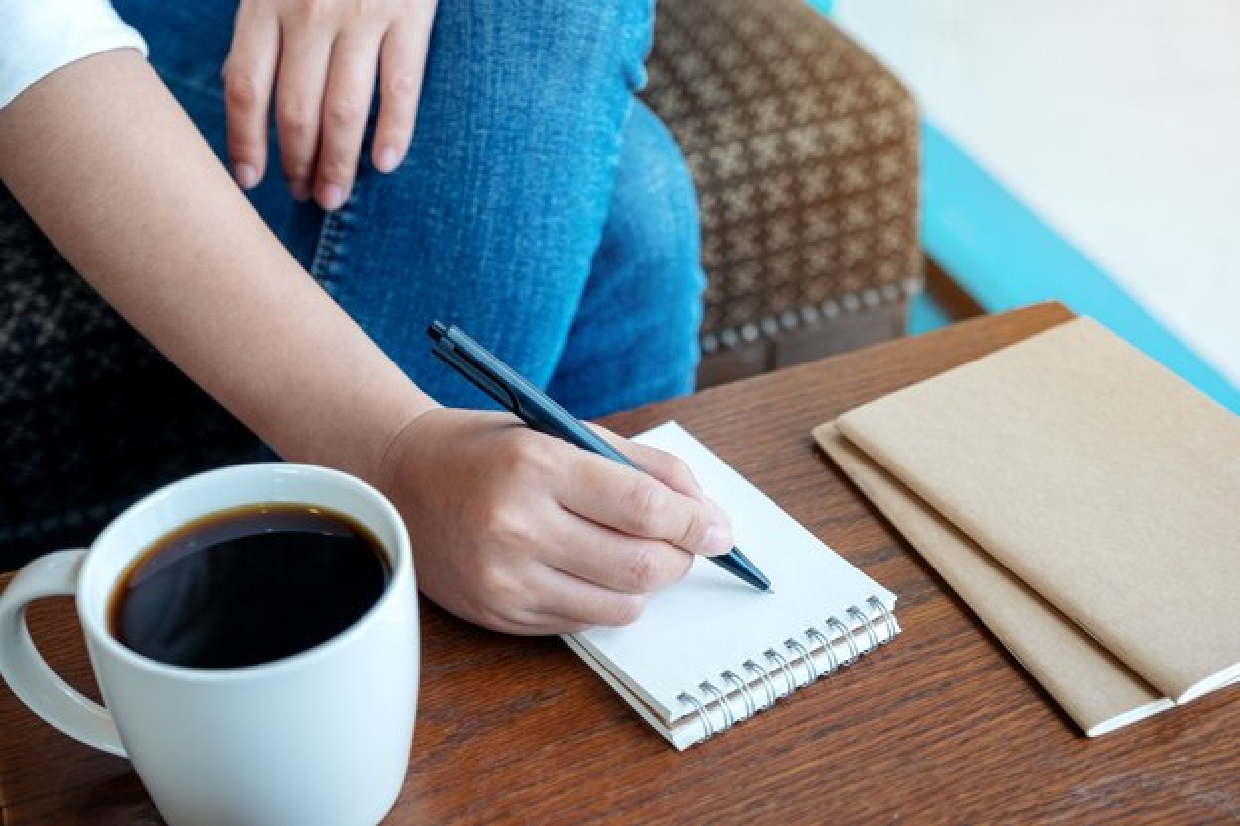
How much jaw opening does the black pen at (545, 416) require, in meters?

0.010

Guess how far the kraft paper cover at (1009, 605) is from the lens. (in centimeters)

69.9

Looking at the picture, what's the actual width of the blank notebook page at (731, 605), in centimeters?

8.7

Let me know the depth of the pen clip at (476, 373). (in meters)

0.661

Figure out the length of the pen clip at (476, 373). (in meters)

0.034

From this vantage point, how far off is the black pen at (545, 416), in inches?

26.6

